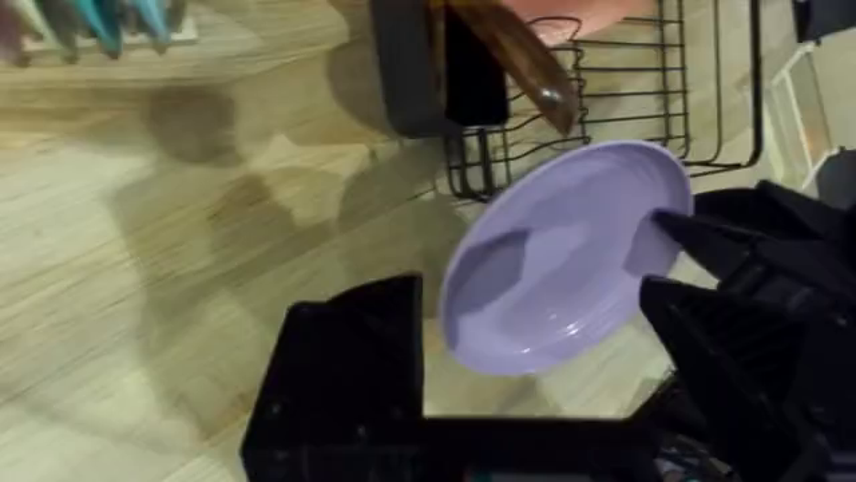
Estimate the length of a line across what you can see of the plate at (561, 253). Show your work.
Real size ≈ 17.3 cm
Opposite edges: (447, 345), (682, 168)
Size in the image = √((682 − 447)² + (345 − 168)²) = 294 px
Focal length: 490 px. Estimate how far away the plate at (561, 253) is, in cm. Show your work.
Distance = focal length × real size ÷ size in the image = 490 × 17.3 ÷ 294 = 28.8 cm
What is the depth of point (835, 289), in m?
0.250
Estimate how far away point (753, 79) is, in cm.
54.9
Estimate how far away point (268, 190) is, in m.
0.374
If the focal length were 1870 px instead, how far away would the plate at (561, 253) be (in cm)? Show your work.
Distance = focal length × real size ÷ size in the image = 1870 × 17.3 ÷ 294 = 110.0 cm
